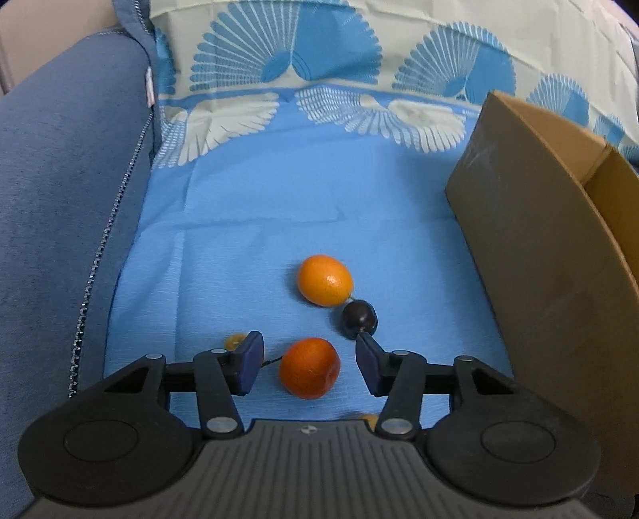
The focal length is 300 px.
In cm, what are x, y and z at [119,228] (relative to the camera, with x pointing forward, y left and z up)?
(22.6, 17.2, 3.5)

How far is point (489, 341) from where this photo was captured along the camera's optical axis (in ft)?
0.70

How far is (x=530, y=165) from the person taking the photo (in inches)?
6.82

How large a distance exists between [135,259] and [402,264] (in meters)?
0.24

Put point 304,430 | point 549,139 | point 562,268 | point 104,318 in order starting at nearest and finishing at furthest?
point 304,430 → point 562,268 → point 104,318 → point 549,139

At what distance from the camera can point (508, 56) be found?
0.34 m

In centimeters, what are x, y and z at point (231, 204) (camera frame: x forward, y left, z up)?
(26.7, 7.4, 5.9)

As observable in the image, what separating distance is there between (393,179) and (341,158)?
61 mm

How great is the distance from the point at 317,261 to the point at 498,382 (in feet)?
0.50

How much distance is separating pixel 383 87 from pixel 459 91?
5.83 inches

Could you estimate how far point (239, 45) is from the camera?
307 millimetres

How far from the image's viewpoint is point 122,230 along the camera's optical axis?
232 mm

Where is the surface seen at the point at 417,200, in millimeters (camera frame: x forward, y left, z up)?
(292, -110, 70)

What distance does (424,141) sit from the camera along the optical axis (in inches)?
13.54

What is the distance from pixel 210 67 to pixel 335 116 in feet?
0.61

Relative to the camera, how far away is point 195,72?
1.042ft

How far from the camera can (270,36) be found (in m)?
0.31

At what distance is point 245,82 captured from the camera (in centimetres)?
35.3

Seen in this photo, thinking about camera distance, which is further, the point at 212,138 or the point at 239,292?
the point at 212,138

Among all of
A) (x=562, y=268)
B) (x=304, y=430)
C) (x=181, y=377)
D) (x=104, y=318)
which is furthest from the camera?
(x=104, y=318)

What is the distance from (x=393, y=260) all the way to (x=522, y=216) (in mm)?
118

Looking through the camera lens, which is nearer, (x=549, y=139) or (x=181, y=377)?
(x=181, y=377)

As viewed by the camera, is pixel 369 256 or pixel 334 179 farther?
pixel 334 179
